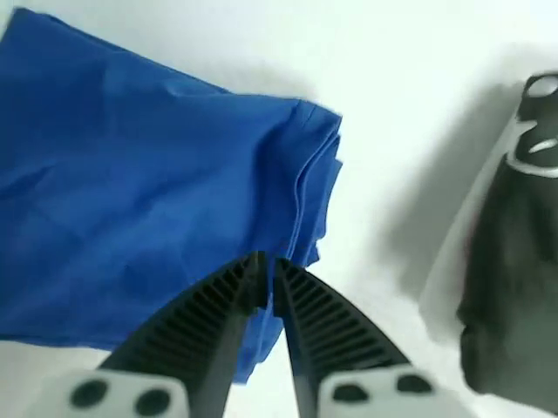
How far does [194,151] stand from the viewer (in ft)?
0.59

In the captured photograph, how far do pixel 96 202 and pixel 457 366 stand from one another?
0.679ft

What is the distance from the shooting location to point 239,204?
190 mm

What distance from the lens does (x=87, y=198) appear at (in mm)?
176

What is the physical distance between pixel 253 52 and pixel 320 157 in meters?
0.06

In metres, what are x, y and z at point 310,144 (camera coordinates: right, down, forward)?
(0.010, -0.029, 0.178)

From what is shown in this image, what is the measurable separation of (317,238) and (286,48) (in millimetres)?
95

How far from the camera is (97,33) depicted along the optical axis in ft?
0.61

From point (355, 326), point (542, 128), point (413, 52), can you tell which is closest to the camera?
point (355, 326)

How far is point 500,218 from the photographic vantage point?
16.6cm

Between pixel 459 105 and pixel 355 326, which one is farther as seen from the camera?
pixel 459 105

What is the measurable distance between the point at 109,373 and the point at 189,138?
12.2 cm

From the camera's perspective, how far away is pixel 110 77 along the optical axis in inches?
6.81

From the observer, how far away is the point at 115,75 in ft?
0.57

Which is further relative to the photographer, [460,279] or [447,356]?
[447,356]

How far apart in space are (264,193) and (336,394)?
12.5 centimetres

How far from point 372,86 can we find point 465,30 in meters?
0.06

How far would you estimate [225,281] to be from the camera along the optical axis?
0.12 m

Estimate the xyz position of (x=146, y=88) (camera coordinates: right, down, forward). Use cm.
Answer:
(-6.2, -5.3, 17.4)

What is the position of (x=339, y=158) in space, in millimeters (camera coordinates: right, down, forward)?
(27, -26, 202)

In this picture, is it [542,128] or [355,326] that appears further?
[542,128]

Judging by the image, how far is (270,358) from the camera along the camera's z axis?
21.3cm

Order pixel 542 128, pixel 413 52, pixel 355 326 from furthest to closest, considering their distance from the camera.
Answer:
1. pixel 413 52
2. pixel 542 128
3. pixel 355 326
